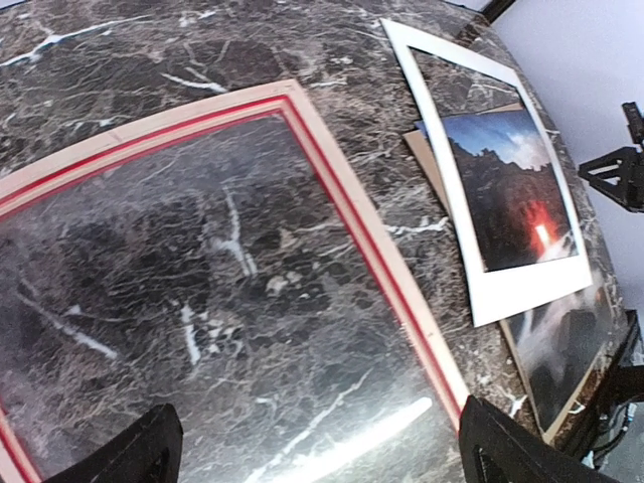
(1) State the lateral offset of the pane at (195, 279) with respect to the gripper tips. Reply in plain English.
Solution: Approximately 3.3 inches left.
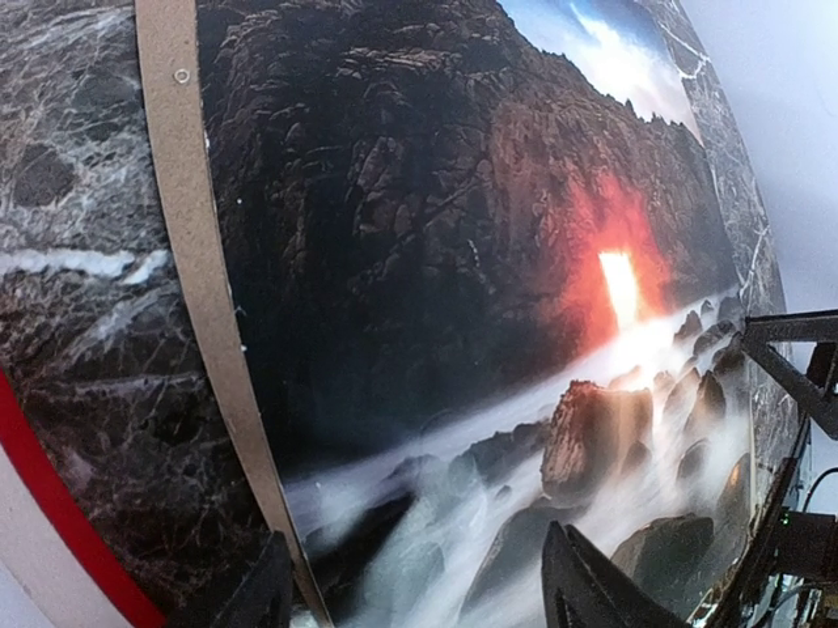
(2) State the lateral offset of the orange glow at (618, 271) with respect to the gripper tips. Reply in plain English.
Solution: Approximately 3.3 inches right.
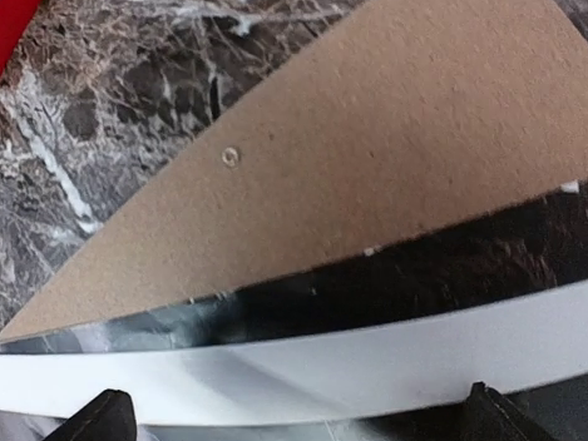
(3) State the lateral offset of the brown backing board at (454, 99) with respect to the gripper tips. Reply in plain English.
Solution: Approximately 1.5 inches right.
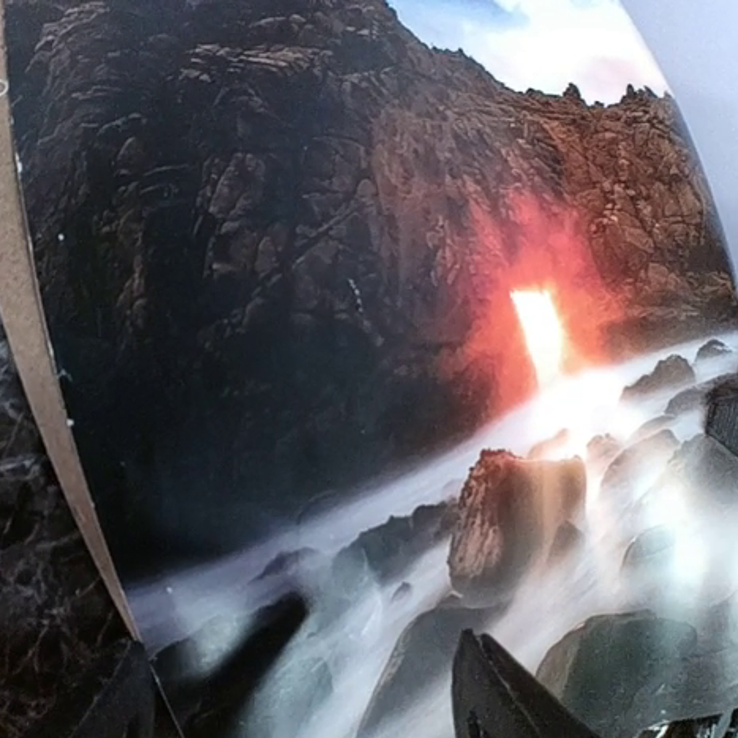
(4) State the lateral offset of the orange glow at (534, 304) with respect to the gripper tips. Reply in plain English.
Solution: Approximately 3.1 inches right.
